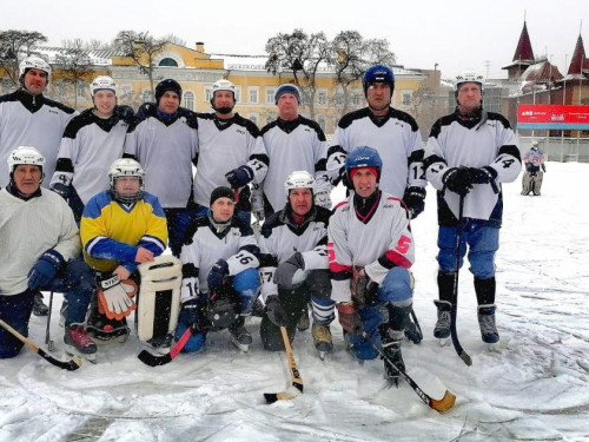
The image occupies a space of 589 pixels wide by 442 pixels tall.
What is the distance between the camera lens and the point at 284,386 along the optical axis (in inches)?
138

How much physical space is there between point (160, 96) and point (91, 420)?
8.62 feet

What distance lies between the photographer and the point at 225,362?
3878 millimetres

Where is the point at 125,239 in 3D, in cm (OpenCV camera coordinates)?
(-116, 13, 421)

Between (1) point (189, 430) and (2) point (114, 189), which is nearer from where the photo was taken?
(1) point (189, 430)

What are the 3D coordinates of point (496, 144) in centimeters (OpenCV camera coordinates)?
(144, -55, 441)

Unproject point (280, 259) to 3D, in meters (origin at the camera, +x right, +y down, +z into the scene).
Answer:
(-0.09, 0.27, 4.28)

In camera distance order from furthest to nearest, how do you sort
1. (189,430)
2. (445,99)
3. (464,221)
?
(445,99) > (464,221) > (189,430)

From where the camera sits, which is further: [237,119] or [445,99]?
[445,99]

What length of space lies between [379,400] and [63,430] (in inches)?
63.4

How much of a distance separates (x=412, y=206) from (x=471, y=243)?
19.1 inches

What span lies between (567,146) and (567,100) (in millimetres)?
14945

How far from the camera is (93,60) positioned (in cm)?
5441

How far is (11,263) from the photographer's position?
3964mm

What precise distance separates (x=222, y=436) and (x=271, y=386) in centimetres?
66

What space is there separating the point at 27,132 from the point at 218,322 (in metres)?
2.12

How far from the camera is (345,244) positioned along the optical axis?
3.97 metres

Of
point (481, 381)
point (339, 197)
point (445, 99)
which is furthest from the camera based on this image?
point (445, 99)

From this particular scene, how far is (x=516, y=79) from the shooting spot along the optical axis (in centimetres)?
6910

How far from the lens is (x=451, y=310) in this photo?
4.39 m

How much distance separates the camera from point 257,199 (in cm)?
504

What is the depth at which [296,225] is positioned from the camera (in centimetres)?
427

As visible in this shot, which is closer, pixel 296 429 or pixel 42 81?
pixel 296 429
